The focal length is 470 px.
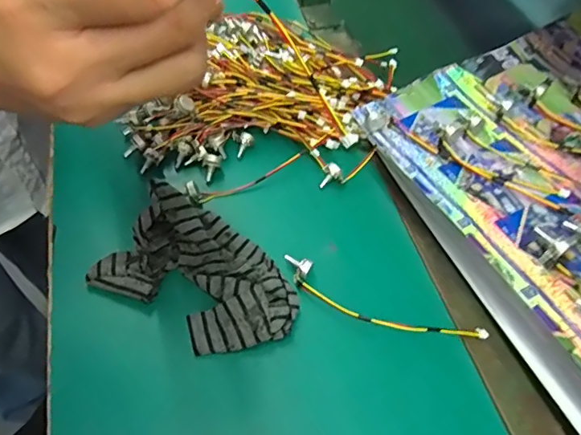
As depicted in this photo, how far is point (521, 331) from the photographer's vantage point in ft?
1.055

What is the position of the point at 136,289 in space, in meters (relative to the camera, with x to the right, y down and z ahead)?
(-0.117, 0.054, 0.351)

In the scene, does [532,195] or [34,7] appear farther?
[532,195]

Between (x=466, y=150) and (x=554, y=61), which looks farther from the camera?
(x=554, y=61)

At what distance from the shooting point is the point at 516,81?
1.478 feet

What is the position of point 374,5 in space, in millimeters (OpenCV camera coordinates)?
(122, -312, 694)

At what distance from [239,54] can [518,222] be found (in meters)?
0.304

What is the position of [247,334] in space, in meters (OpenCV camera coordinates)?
(-0.031, 0.086, 0.342)

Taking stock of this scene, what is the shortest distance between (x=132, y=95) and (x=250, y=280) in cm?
22.1

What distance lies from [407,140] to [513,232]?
0.122 m

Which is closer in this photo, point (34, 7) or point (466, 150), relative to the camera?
point (34, 7)

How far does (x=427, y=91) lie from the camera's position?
1.473 feet

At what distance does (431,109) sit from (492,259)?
0.544 ft

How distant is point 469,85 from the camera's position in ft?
1.482

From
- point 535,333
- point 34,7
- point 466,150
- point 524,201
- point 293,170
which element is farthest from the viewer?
point 293,170

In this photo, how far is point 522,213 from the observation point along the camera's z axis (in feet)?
1.178

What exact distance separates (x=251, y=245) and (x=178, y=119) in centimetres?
14.8

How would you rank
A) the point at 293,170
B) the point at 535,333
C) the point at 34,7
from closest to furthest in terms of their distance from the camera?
the point at 34,7, the point at 535,333, the point at 293,170

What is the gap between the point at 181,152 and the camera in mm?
439

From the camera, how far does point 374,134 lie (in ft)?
1.408

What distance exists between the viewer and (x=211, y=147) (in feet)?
1.456

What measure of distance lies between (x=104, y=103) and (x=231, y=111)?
0.287 metres

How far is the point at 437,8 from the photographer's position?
702mm
